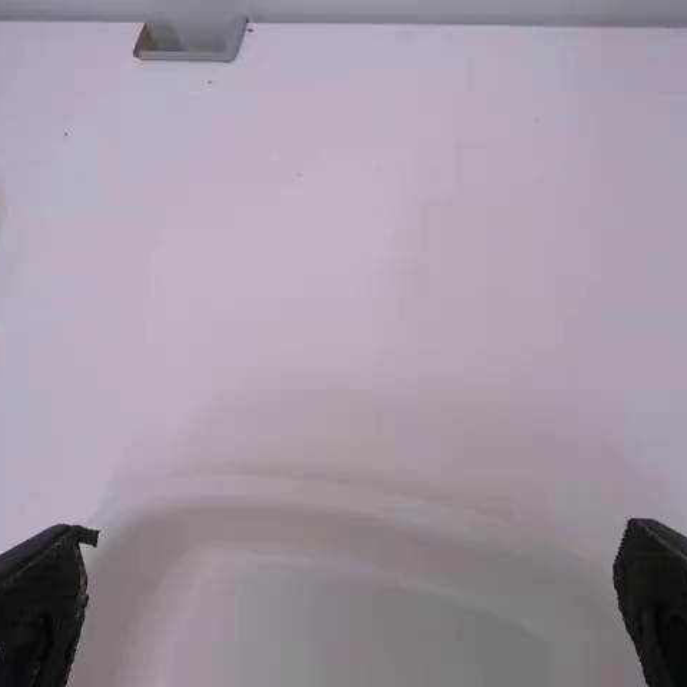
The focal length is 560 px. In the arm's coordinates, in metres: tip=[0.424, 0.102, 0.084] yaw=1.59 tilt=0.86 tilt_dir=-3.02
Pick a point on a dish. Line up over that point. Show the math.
Dish: pixel (364, 587)
Going straight down, the gripper lands at: (396, 574)
Error right in the image ≈ -0.012 m
Error up in the image ≈ -0.005 m
Image right, in the arm's axes = (cos(yaw), sin(yaw)) = (cos(1.59), sin(1.59)) = (-0.019, 1.000)
Image up, in the arm's axes = (-sin(yaw), cos(yaw)) = (-1.000, -0.019)
Move = error right × image right + error up × image up = -0.012 × (-0.019, 1.000) + (-0.005) × (-1.000, -0.019) = (0.005, -0.012) m
New position = tip + move = (0.424, 0.102) + (0.005, -0.012) = (0.429, 0.090) m
Distance to move = √(0.005² + (-0.012)²) = 0.013 m
Lined up to begin with (within 0.02 m)? 0.013 < 0.02, so yes
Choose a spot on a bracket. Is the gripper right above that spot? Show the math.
Bracket: pixel (189, 37)
Going straight down, the gripper lands at: (396, 574)
Error right in the image ≈ -0.115 m
Error up in the image ≈ 0.305 m
Image right, in the arm's axes = (cos(yaw), sin(yaw)) = (cos(1.59), sin(1.59)) = (-0.019, 1.000)
Image up, in the arm's axes = (-sin(yaw), cos(yaw)) = (-1.000, -0.019)
Move = error right × image right + error up × image up = -0.115 × (-0.019, 1.000) + 0.305 × (-1.000, -0.019) = (-0.303, -0.121) m
New position = tip + move = (0.424, 0.102) + (-0.303, -0.121) = (0.121, -0.019) m
Distance to move = √((-0.303)² + (-0.121)²) = 0.326 m
Lined up (within 0.02 m)? 0.326 ≥ 0.02, so no
